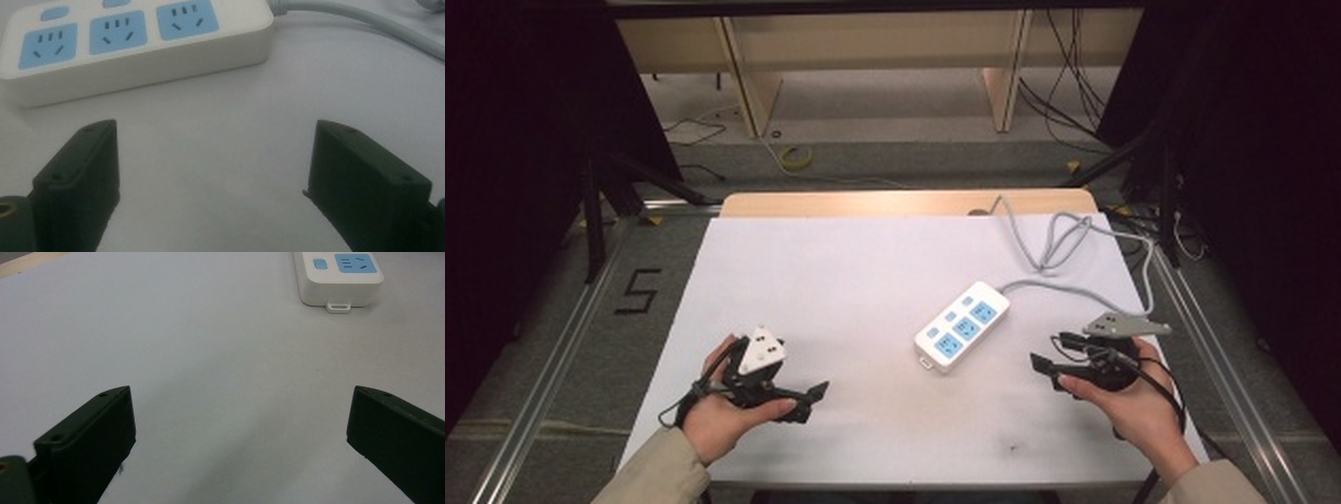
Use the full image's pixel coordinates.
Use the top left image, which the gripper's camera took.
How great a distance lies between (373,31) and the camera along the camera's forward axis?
23.0 centimetres

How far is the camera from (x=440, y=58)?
0.214m

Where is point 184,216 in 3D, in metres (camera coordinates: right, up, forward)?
(-0.019, -0.044, 0.161)

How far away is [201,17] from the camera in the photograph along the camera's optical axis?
7.77 inches

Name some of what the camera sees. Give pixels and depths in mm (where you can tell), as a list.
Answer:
- cable (389, 29)
- strip (131, 29): 193 mm

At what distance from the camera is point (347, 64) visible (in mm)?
214

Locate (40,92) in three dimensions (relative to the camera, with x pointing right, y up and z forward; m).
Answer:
(-0.108, 0.020, 0.185)

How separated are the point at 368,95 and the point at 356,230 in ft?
0.445

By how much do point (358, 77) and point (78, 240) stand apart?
18.8 cm

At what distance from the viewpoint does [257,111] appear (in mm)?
195

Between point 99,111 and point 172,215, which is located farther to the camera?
point 99,111

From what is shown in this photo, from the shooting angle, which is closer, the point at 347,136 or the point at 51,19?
the point at 347,136

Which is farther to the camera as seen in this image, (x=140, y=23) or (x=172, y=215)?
(x=140, y=23)

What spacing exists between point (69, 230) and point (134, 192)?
4.08 inches

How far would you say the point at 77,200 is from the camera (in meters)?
0.066

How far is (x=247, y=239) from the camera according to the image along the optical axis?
0.504 feet

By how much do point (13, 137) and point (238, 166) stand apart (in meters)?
0.136

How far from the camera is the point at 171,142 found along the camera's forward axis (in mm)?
184
